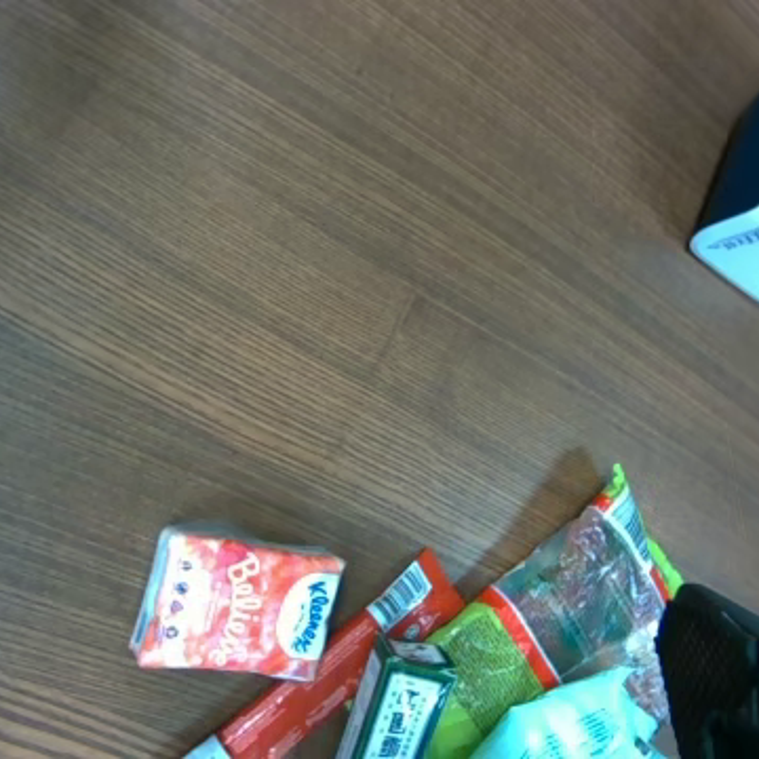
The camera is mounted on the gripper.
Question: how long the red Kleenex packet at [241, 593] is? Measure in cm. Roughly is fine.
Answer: 7 centimeters

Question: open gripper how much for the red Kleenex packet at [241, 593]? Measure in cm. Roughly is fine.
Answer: 5 centimeters

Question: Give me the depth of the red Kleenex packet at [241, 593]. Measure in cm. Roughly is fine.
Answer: 26 centimeters

